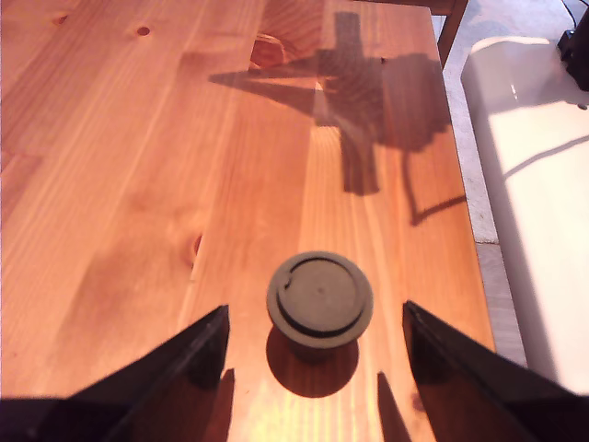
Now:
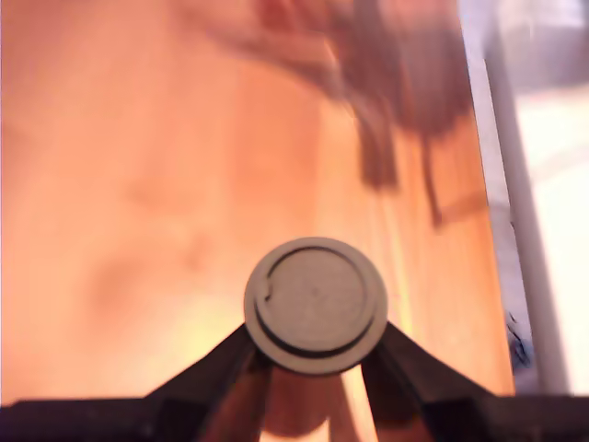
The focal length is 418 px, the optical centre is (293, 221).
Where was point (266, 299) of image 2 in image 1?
moved
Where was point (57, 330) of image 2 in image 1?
[43, 324]
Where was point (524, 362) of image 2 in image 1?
moved
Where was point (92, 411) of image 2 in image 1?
on the gripper
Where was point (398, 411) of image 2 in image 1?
on the gripper
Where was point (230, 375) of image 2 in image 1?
on the gripper
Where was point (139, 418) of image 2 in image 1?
on the gripper
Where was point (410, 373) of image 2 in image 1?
on the gripper
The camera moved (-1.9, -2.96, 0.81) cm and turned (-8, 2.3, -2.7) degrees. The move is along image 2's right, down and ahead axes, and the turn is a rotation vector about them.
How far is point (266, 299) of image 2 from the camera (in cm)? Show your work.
Same point in image 1: it moved, so can't triangulate
Depth by eye ≈ 9.9 cm
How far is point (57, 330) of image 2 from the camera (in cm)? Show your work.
Same point in image 1: (43, 324)
Lens distortion: small
Without the rotation = (43, 324) rotated by (8, -2.3, 2.7) degrees = (22, 253)
Parallax in y = 253 - 330 = -77 px
Pixels from centre = 253 - 221 = 32 px
Depth = (focal length × move down - pixels from centre × move ahead) / parallax = (418 × (-2.96) - 32 × 0.81) / (-77) = (-1237.28 - 25.92) / (-77) = -1263.2 / (-77) = 16.4 cm
